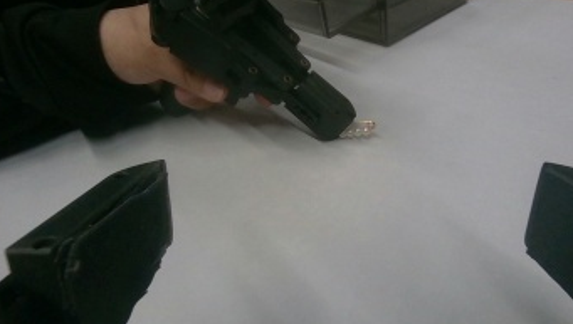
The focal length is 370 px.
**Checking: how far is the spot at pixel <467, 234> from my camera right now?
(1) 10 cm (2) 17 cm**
2

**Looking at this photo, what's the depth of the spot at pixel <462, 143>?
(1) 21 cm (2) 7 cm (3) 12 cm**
1

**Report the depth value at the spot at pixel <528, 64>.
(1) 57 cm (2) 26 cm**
2

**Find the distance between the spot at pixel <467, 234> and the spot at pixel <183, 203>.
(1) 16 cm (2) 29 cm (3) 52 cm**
1

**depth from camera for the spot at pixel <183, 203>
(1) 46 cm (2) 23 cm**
2

